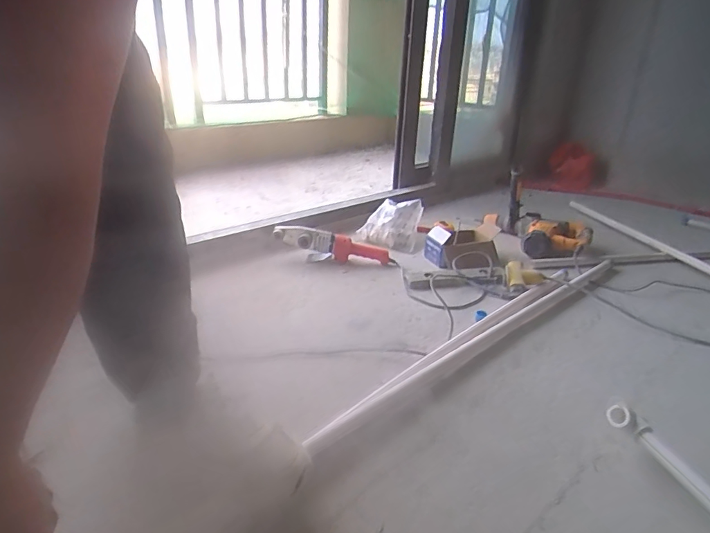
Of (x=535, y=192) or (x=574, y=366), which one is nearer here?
(x=574, y=366)

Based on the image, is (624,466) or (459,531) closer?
(459,531)

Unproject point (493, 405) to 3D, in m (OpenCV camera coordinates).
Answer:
(0.244, 0.247, 0.829)

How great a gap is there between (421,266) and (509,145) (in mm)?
1155

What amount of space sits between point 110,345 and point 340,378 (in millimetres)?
497

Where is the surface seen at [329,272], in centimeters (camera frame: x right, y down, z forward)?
(-7.1, 1.6, 131.0)

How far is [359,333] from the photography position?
3.522ft

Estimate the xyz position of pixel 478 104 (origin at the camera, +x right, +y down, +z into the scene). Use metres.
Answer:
(0.698, -0.914, 2.645)

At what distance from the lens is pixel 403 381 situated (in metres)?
0.843

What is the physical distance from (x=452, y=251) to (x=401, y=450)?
0.735 meters

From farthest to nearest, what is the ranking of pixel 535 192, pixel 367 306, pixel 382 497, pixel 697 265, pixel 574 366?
pixel 535 192 → pixel 697 265 → pixel 367 306 → pixel 574 366 → pixel 382 497

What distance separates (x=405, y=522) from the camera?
2.056ft

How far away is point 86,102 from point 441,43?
5.741ft

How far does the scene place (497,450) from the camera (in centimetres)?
74.1

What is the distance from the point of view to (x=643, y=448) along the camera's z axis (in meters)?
0.713

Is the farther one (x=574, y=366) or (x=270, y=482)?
(x=574, y=366)

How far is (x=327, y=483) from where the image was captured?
63.9 cm

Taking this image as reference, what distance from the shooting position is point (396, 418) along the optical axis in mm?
766

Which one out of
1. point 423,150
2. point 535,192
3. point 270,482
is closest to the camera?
point 270,482

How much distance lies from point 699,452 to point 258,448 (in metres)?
0.953

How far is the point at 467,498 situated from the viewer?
67.0 centimetres

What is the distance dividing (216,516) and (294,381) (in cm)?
41.3

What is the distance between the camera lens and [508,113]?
2.320 meters
